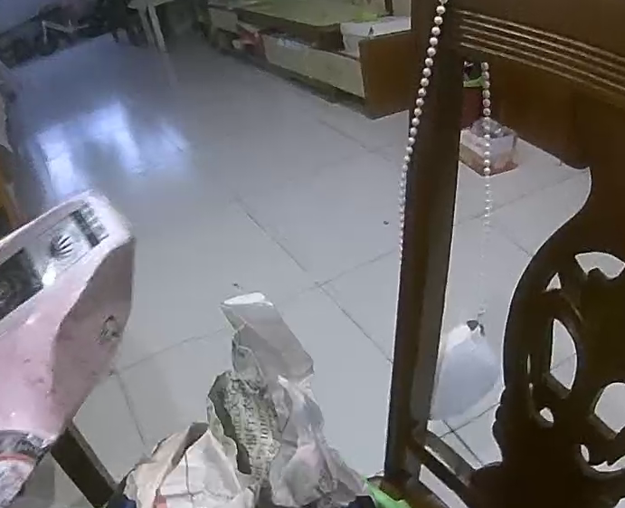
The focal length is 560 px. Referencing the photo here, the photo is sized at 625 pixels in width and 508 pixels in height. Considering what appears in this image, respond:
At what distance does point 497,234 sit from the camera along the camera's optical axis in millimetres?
1668

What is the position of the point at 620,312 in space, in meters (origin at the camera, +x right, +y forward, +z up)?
(0.196, 0.315, -0.027)

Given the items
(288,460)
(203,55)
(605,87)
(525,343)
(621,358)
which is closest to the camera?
(288,460)

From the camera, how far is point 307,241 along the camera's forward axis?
1723 millimetres

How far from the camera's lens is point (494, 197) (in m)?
1.83

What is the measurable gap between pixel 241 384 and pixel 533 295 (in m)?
0.32

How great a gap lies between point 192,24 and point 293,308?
11.924 ft

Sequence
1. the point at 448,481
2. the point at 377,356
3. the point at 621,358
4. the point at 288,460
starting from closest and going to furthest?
the point at 288,460 < the point at 621,358 < the point at 448,481 < the point at 377,356

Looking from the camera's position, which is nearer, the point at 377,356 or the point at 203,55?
the point at 377,356

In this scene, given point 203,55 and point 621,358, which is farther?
point 203,55

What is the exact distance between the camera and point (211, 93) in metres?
3.01

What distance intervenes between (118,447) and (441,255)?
0.97m

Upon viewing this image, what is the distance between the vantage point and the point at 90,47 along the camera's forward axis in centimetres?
487.4

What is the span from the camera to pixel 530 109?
2048 mm

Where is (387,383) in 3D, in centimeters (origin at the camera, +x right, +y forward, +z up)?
(17.4, 123.9, -28.9)

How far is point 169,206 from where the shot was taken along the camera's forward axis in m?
2.02

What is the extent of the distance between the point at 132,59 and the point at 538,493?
4428mm

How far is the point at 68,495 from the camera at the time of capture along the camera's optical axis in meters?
1.04

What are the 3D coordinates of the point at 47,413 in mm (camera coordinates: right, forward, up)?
(-74, 138, -42)

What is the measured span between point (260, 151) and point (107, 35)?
141.48 inches

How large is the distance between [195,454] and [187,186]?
2097 millimetres

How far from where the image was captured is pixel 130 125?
2.82 metres

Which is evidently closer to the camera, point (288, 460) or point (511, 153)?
point (288, 460)
